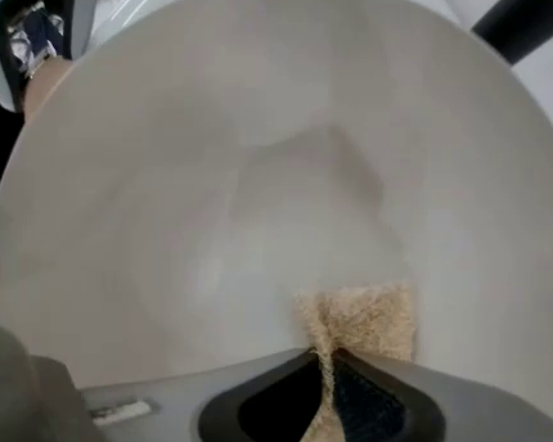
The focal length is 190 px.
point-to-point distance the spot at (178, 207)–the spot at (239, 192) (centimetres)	4.4
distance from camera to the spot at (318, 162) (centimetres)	12.4
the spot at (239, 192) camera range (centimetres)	13.1
